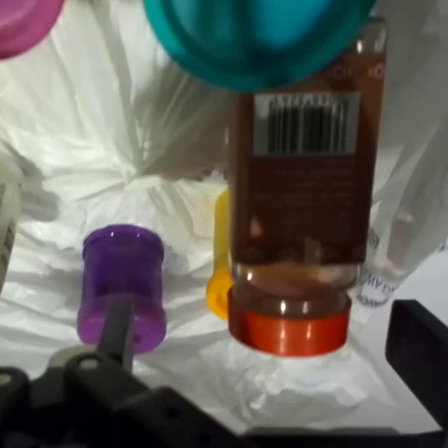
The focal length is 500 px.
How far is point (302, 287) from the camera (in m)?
0.164
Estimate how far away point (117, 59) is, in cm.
17.9
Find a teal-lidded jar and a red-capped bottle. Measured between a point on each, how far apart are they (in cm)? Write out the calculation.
Teal-lidded jar: at (262, 37), depth ≈ 12.0 cm
Red-capped bottle: at (302, 197), depth ≈ 15.4 cm
Gap across the image ≈ 4.0 cm
Depth gap = 15.4 − 12.0 = 3.4 cm
Distance = √(gap across the image² + depth gap²) = √(4.0² + 3.4²) = 5.2 cm
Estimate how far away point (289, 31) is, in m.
0.119
